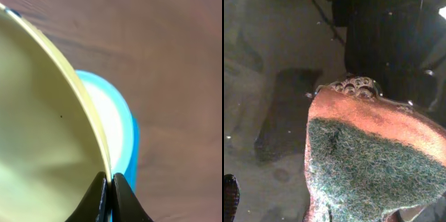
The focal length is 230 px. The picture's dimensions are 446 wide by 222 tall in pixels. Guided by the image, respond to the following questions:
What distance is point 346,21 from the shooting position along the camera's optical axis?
0.084 m

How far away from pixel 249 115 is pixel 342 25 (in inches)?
2.31

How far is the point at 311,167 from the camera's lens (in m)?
0.082

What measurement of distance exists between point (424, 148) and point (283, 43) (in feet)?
0.219

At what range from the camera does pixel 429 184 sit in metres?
0.077

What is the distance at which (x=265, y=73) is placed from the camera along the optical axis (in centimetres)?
9.7

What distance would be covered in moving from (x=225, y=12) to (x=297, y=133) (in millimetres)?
58

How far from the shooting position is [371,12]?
8.1 centimetres

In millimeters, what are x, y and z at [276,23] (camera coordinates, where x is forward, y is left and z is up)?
(89, 23, 34)

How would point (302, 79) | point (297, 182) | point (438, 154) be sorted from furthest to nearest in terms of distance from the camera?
1. point (297, 182)
2. point (302, 79)
3. point (438, 154)

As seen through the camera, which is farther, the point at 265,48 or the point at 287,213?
the point at 287,213

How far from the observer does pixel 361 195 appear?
0.270 ft

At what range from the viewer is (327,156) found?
8.0 cm

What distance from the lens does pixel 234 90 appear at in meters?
0.101

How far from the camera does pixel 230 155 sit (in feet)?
0.379

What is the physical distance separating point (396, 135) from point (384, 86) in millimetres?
23

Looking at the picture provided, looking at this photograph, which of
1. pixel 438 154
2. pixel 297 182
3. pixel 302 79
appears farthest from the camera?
pixel 297 182

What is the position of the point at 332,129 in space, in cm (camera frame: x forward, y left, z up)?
(7.8, 0.1, -0.6)

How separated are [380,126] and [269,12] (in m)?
0.061

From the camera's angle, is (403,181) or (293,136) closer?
(403,181)

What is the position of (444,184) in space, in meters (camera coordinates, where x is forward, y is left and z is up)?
(0.076, -0.038, -0.026)

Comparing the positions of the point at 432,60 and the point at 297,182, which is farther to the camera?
the point at 297,182

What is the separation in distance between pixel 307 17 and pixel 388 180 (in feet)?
0.221
